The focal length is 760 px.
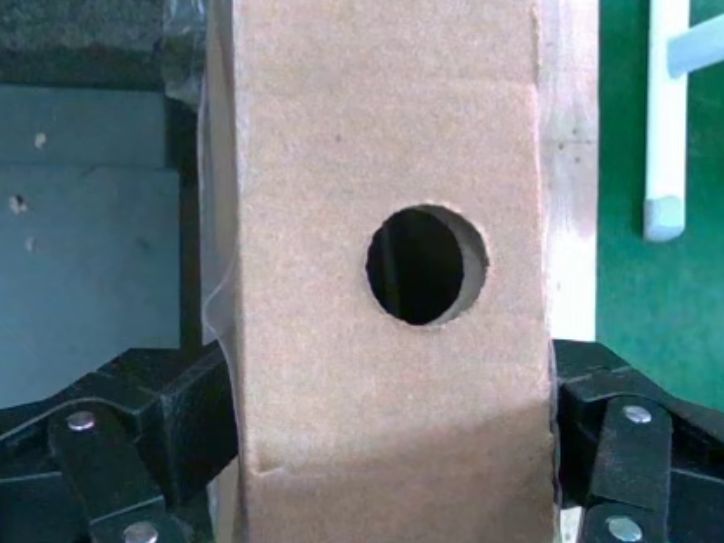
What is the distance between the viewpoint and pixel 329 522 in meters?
0.116

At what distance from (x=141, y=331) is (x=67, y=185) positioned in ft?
0.289

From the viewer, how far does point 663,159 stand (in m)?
1.322

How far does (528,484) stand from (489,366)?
0.020 m

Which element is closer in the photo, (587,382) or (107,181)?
(587,382)

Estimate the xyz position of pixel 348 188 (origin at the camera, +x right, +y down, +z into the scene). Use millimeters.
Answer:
(-2, -13, 118)

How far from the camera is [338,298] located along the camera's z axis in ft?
0.385

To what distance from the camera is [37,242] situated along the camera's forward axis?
39.9 centimetres

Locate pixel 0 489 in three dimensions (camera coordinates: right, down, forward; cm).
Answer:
(-4.8, 2.9, 9.9)

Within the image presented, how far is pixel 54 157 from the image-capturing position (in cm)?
38.7

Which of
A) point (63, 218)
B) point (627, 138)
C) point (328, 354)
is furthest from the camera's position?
point (627, 138)

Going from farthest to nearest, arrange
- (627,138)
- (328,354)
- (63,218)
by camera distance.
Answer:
(627,138), (63,218), (328,354)

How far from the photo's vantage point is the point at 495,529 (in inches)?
4.80

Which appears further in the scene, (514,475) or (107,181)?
(107,181)

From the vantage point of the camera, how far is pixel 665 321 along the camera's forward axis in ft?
4.484

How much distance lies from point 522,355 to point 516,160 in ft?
0.104

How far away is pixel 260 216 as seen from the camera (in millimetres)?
115

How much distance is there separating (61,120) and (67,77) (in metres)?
0.030

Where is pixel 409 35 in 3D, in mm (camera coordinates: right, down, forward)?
(7, -37, 121)

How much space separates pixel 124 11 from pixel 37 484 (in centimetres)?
27.0

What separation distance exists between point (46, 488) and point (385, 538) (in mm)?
51

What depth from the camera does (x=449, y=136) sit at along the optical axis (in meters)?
0.122

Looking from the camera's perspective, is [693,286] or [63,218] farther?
[693,286]
